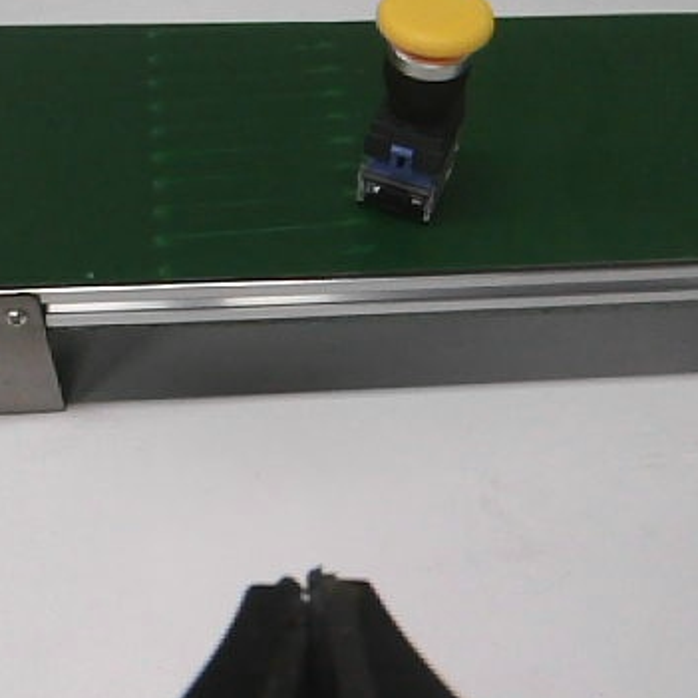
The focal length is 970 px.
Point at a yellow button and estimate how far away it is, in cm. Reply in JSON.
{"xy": [430, 24], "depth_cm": 31.2}
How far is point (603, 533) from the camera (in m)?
0.37
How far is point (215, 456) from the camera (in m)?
0.39
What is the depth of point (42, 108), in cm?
38.9
